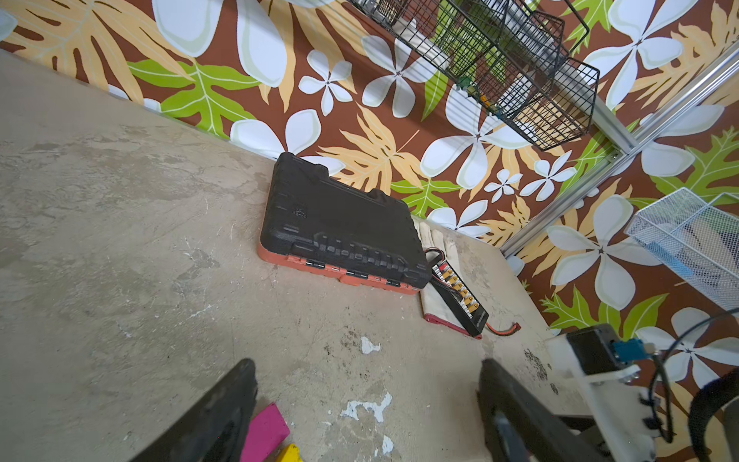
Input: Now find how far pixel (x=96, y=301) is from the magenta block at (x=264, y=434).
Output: 0.181 m
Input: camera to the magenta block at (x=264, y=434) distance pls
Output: 0.215 m
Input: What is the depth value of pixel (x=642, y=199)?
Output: 0.612 m
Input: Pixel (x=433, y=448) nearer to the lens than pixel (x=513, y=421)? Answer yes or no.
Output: no
